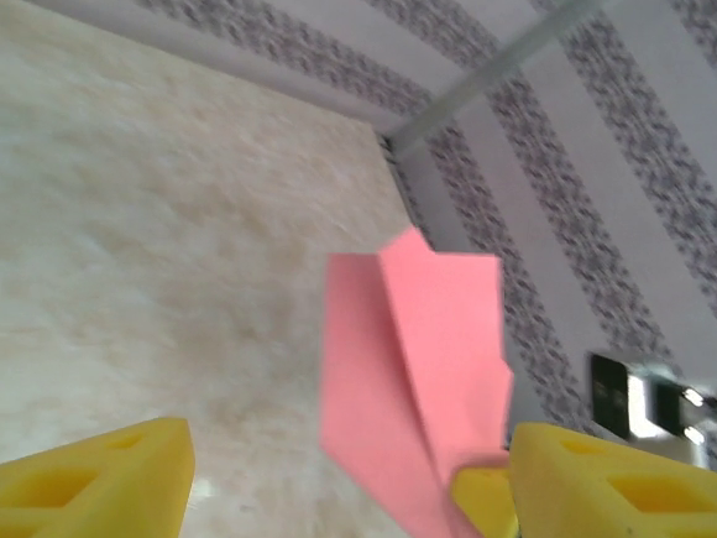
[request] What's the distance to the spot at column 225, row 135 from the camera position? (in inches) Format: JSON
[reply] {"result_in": 22}
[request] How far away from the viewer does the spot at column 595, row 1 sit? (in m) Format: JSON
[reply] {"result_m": 0.71}
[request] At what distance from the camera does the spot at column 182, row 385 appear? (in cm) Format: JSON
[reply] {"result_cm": 39}
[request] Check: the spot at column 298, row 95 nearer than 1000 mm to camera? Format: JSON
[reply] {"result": true}
